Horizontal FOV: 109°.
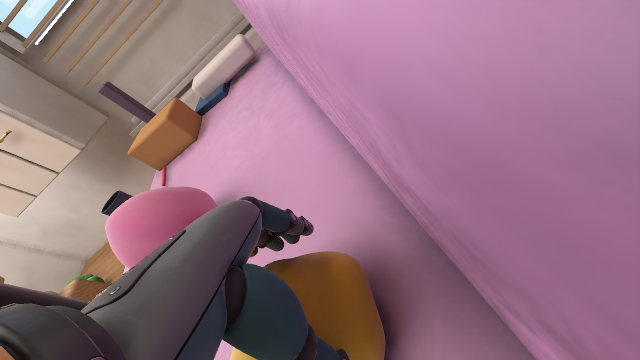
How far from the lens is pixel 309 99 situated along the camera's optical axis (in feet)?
1.743

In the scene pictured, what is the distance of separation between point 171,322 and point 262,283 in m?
0.033

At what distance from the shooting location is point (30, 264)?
114.79 inches

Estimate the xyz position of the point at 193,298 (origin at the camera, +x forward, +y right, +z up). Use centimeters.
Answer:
(7.1, -3.9, -3.6)

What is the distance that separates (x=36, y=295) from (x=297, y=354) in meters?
0.733

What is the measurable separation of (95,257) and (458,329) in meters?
4.638

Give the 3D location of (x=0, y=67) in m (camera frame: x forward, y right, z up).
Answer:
(1.675, -2.334, 0.822)

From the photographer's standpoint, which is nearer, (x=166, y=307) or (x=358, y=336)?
(x=166, y=307)

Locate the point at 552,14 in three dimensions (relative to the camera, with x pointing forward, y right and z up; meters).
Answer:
(0.023, 0.023, 0.017)

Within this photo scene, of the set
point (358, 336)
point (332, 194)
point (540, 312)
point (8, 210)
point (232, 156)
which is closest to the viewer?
point (540, 312)

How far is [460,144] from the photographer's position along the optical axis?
40mm

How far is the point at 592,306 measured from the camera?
3.6 cm

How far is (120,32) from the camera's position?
2.057m

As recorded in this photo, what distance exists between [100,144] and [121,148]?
0.181 meters

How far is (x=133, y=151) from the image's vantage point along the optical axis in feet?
2.638

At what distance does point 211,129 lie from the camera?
813 millimetres

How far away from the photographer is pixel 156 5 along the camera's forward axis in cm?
193.0

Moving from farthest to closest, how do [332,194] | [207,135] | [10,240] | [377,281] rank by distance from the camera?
[10,240] > [207,135] > [332,194] > [377,281]

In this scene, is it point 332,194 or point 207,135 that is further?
point 207,135

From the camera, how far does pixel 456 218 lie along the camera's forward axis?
7.6 cm

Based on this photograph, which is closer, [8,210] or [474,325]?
[474,325]

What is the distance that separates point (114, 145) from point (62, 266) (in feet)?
6.779

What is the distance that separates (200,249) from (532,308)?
0.366 ft
